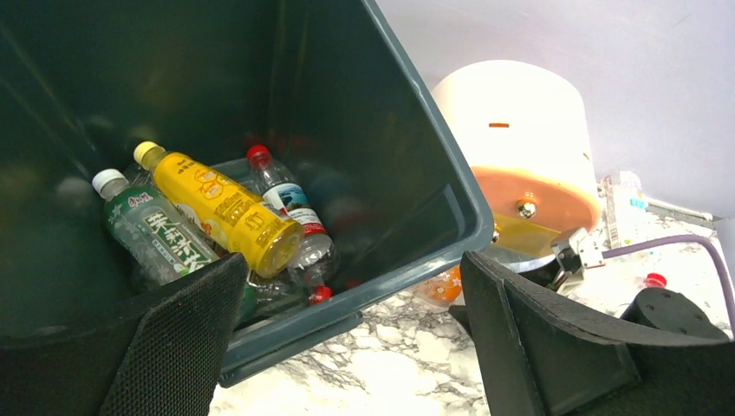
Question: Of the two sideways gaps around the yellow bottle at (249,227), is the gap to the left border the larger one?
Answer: no

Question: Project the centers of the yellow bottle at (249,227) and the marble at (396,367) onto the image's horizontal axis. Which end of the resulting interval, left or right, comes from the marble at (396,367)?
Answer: right

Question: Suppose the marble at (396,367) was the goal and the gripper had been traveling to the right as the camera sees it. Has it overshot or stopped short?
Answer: stopped short

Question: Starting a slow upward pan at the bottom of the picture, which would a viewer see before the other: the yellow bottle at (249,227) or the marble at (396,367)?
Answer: the marble

